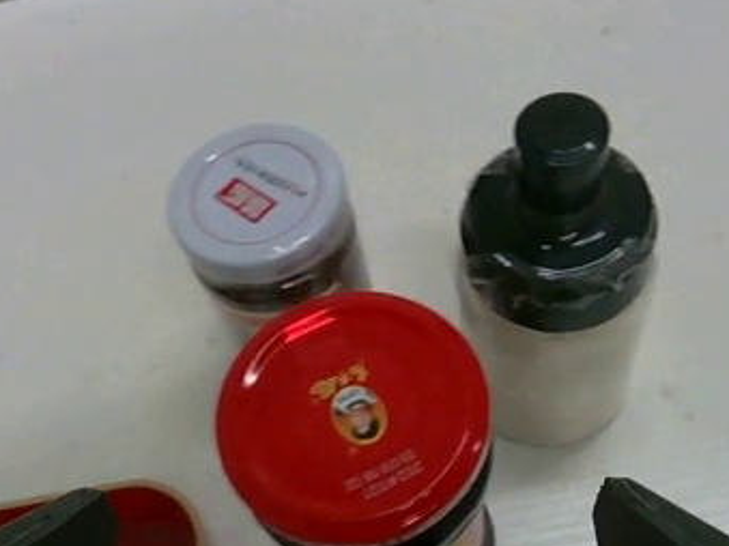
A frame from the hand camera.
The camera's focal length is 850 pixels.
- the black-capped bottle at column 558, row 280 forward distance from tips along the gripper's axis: 9.5cm
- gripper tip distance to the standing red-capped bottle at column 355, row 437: 4.4cm
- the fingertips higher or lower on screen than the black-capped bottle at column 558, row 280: lower
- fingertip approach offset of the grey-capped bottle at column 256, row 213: 14.4cm
